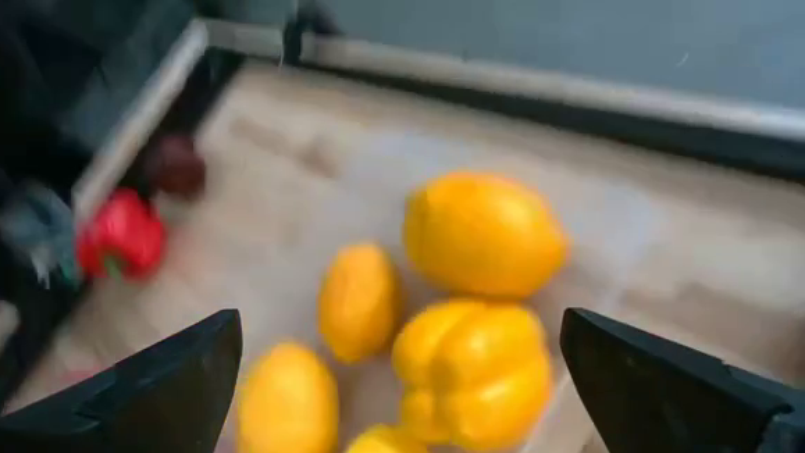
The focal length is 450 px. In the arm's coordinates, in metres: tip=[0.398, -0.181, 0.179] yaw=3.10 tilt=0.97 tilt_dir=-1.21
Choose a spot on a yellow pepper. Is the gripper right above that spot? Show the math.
Yellow pepper: pixel (469, 356)
Where the gripper would land: (524, 407)
Gap right in the image ≈ -0.017 m
Gap up in the image ≈ 0.021 m
Image right, in the arm's axes = (cos(yaw), sin(yaw)) = (cos(3.10), sin(3.10)) = (-0.999, 0.042)
Image up, in the arm's axes = (-sin(yaw), cos(yaw)) = (-0.042, -0.999)
Move = gap right × image right + gap up × image up = -0.017 × (-0.999, 0.042) + 0.021 × (-0.042, -0.999) = (0.016, -0.022) m
Target = tip + move = (0.398, -0.181) + (0.016, -0.022) = (0.414, -0.203) m
Length of the move = √(0.016² + (-0.022)²) = 0.027 m
Lined up (within 0.02 m)? 0.027 ≥ 0.02, so no
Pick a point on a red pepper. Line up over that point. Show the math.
Red pepper: pixel (120, 242)
Where the gripper would land: (524, 407)
Gap right in the image ≈ -0.359 m
Gap up in the image ≈ 0.182 m
Image right, in the arm's axes = (cos(yaw), sin(yaw)) = (cos(3.10), sin(3.10)) = (-0.999, 0.042)
Image up, in the arm's axes = (-sin(yaw), cos(yaw)) = (-0.042, -0.999)
Move = gap right × image right + gap up × image up = -0.359 × (-0.999, 0.042) + 0.182 × (-0.042, -0.999) = (0.351, -0.197) m
Target = tip + move = (0.398, -0.181) + (0.351, -0.197) = (0.749, -0.378) m
Length of the move = √(0.351² + (-0.197)²) = 0.403 m
Already lined up (within 0.02 m)? 0.403 ≥ 0.02, so no
